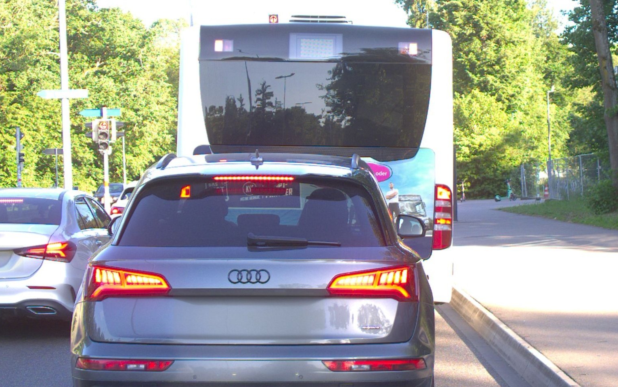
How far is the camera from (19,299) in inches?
481

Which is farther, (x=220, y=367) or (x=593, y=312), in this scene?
(x=593, y=312)

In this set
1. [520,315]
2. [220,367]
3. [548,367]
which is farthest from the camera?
[520,315]

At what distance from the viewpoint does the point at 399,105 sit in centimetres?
1234

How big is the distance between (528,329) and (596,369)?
8.23 feet

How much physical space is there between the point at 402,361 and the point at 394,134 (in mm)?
5828

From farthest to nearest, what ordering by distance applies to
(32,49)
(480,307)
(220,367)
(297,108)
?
(32,49), (480,307), (297,108), (220,367)

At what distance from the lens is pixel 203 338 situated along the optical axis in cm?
658

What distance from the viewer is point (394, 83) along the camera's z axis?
12.3 m

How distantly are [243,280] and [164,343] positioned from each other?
48 centimetres

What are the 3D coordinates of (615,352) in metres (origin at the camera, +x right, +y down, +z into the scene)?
(2.34, 1.21, 10.51)

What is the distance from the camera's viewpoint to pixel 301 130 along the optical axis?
1237 centimetres

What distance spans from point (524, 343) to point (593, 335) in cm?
69

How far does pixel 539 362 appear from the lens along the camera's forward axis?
34.4 ft

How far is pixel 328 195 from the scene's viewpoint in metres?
6.97

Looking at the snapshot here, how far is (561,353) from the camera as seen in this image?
10602 millimetres

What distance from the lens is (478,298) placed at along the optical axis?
1558cm

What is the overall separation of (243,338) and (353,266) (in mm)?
628

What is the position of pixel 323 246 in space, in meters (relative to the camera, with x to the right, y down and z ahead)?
(0.07, 0.25, 6.60)

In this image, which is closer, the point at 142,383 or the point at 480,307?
the point at 142,383

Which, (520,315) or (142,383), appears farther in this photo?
(520,315)

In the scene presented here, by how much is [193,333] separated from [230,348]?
216mm

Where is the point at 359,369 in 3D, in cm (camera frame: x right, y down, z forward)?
(24, 83, 653)
